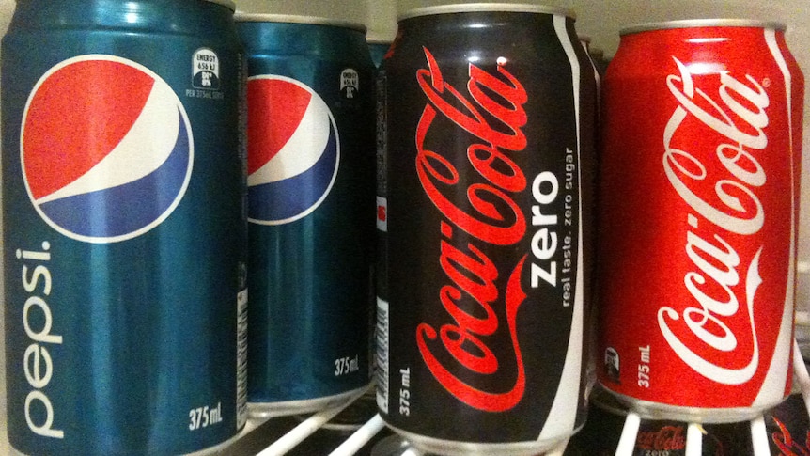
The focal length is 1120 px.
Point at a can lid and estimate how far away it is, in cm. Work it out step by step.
Location: (702, 24)
Endpoints: (619, 30), (781, 23)
Apparent size = sqrt((781 - 619)**2 + (30 - 23)**2) = 162 px
True size ~ 5.3 cm
Distance from the camera = focal length * true size / apparent size = 1120 * 5.3 / 162 = 36.6 cm
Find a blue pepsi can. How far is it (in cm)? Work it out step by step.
Location: (307, 212)
Endpoints: (307, 17), (307, 409)
Apparent size = 409 - 17 = 392 px
True size ~ 13.1 cm
Distance from the camera = focal length * true size / apparent size = 1120 * 13.1 / 392 = 37.4 cm
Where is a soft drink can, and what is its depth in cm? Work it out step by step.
Location: (699, 220)
Endpoints: (693, 420), (705, 20)
Apparent size = sqrt((705 - 693)**2 + (420 - 20)**2) = 400 px
True size ~ 13.1 cm
Distance from the camera = focal length * true size / apparent size = 1120 * 13.1 / 400 = 36.7 cm
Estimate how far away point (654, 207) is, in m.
0.370
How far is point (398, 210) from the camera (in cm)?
35.3
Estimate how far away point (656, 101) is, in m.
0.368
